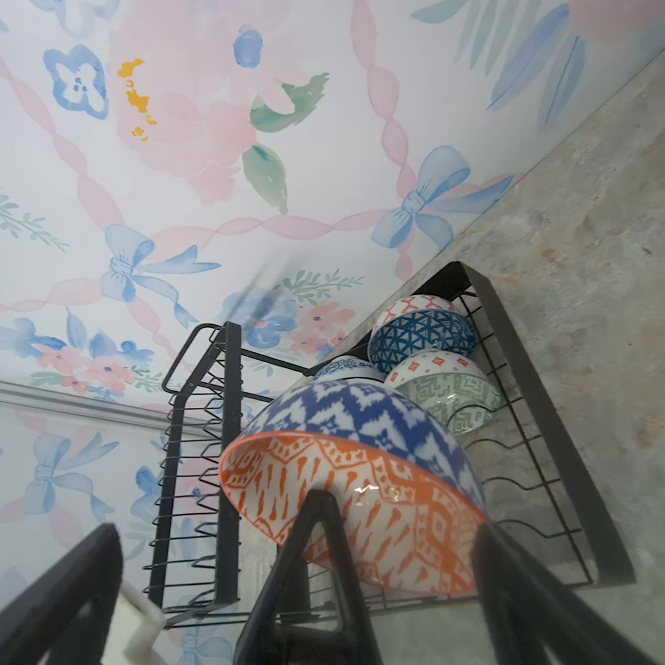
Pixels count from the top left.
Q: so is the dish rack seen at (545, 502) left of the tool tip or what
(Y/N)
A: N.
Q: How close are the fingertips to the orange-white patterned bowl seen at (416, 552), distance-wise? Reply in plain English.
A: Estimated at 5.3in.
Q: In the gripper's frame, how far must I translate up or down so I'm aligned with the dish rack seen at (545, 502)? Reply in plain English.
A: The up/down move of the end effector in its own frame that lines it up with the dish rack seen at (545, 502) is 7.4in down.
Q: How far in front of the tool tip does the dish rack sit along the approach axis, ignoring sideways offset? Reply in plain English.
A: 6.7in from the fingertips.
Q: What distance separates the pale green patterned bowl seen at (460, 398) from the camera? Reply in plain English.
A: Looks like 16.2in.
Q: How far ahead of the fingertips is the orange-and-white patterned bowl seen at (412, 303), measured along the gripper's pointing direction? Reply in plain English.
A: 11.7in more.
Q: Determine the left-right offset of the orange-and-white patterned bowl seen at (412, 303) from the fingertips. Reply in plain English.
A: Should be 4.9in to the right.
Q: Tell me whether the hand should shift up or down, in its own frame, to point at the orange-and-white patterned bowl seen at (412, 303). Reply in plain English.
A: For pointing at the orange-and-white patterned bowl seen at (412, 303), the required vertical shift in the tool frame is down.
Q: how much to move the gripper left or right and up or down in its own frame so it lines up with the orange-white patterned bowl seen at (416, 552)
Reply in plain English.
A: To line the gripper up with the orange-white patterned bowl seen at (416, 552) in its own frame, it should move 2.5in to the right and 3.8in down.
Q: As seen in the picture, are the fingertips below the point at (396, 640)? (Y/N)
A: N.
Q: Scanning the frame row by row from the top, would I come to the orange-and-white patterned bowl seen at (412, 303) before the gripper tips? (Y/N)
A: Y.
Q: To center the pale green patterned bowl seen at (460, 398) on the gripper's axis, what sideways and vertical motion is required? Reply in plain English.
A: The in-plane displacement from the gripper axis to the pale green patterned bowl seen at (460, 398) amounts to 7.3in to the right and 6.2in down.
